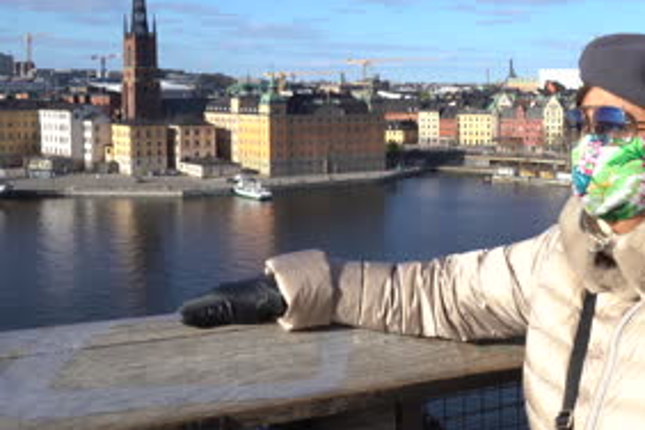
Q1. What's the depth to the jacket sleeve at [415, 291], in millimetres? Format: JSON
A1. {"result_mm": 2614}

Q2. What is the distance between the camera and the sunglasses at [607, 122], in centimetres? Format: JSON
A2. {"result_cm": 250.1}

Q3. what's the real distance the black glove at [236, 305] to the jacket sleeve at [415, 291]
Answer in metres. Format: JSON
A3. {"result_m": 0.283}

